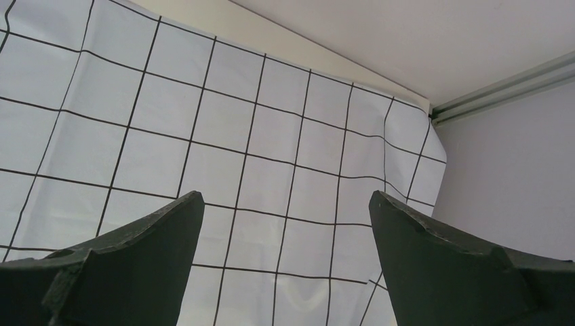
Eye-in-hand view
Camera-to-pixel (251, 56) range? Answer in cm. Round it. 47
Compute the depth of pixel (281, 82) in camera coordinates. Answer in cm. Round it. 48
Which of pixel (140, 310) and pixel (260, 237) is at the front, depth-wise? pixel (140, 310)
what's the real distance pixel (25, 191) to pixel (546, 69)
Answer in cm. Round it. 73
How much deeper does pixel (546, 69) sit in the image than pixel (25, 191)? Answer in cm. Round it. 10
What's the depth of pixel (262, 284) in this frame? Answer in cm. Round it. 42
